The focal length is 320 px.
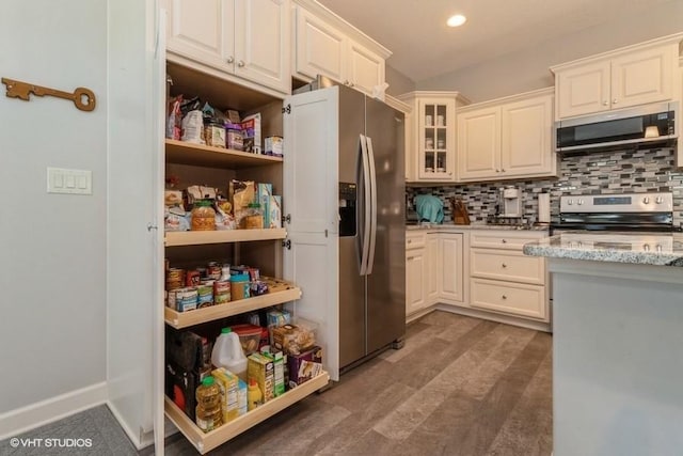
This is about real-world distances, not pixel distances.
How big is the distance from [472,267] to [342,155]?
2.01 metres

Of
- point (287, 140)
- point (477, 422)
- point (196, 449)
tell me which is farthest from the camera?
point (287, 140)

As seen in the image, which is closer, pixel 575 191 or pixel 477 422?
pixel 477 422

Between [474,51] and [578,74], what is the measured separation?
1.08 m

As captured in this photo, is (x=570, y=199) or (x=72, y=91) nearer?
(x=72, y=91)

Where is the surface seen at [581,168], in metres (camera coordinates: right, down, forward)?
(2.27, -0.57, 3.04)

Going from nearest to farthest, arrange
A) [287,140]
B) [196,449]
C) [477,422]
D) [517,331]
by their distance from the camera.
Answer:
[196,449]
[477,422]
[287,140]
[517,331]

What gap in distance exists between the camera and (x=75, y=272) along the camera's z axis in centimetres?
169

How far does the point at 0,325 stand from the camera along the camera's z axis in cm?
149

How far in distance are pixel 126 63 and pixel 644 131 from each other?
3518mm

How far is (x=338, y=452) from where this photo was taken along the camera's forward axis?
137 centimetres

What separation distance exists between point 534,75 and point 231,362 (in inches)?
151

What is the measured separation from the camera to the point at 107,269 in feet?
5.87

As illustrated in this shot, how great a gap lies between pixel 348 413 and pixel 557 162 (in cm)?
289

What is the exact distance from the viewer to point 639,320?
0.94 metres

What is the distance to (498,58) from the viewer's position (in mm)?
3582

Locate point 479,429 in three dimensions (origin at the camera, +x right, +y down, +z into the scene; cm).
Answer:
(66, 96, 153)

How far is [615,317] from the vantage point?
97 centimetres

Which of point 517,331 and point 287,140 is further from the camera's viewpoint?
point 517,331

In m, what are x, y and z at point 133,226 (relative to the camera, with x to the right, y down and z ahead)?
(-0.92, 0.00, 1.43)

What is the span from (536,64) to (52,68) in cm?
399

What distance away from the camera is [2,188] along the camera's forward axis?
58.6 inches

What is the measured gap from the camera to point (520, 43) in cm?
330
